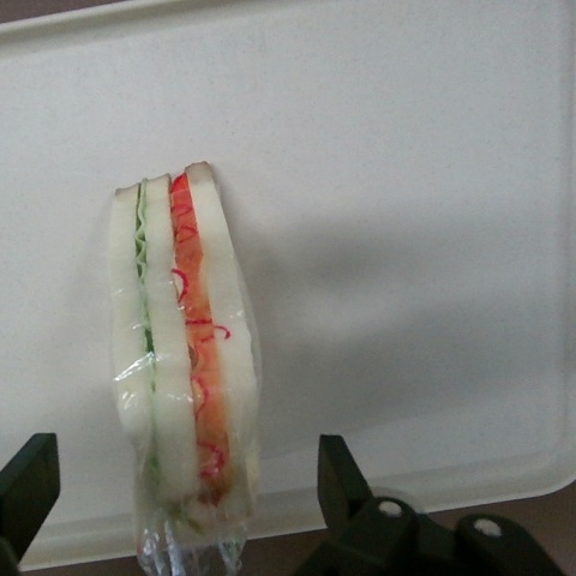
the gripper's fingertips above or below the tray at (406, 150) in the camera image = below
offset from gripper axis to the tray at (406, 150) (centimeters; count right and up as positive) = (9.6, 10.9)
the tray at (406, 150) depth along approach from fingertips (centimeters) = 6.9
